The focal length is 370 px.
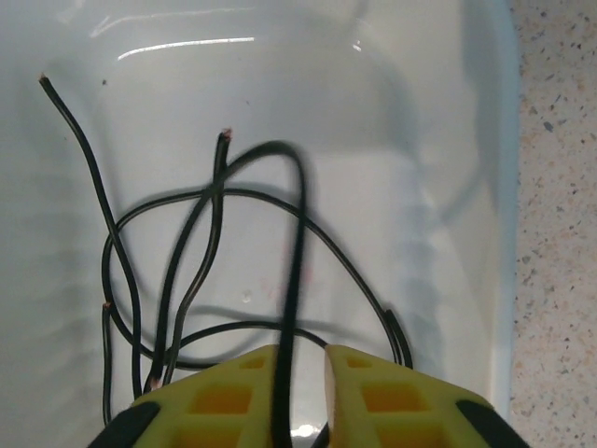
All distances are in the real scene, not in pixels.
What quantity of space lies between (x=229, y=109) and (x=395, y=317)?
11.3cm

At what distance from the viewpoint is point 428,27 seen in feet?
0.361

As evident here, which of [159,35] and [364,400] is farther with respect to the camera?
[159,35]

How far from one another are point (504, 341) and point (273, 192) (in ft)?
0.326

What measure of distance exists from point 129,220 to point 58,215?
2.6cm

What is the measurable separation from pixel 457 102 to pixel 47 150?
146 mm

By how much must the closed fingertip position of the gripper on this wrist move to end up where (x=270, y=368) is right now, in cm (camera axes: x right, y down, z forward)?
(-0.7, -0.5, -1.6)

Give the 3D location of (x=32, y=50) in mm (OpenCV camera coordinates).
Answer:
(-89, -59, 120)

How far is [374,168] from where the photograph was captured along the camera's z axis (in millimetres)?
153

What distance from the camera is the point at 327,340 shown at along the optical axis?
0.536ft

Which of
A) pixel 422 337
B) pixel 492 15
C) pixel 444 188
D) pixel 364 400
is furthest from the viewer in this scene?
pixel 422 337

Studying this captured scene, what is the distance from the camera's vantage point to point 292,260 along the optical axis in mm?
159

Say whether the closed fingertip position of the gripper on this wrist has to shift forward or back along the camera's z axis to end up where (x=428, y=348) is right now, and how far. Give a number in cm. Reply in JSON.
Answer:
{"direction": "forward", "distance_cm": 5.1}

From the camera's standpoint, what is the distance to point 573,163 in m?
0.156

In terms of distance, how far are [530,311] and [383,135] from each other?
104mm

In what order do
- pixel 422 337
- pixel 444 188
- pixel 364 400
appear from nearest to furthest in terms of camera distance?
pixel 364 400 → pixel 444 188 → pixel 422 337

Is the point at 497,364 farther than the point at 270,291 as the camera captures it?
No

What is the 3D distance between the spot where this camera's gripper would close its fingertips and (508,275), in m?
0.058

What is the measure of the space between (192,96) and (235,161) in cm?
3.2

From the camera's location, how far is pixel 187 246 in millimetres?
160

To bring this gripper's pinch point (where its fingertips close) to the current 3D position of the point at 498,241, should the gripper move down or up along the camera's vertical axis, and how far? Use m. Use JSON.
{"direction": "up", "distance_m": 0.031}

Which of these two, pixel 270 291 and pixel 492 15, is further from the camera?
pixel 270 291

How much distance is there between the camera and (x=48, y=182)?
138 millimetres

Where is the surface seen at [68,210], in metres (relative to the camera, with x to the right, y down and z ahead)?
(-0.095, -0.007, 0.148)

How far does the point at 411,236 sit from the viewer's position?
5.88 inches

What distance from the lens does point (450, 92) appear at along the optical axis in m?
0.114

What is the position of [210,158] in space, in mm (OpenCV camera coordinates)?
(-38, -29, 155)
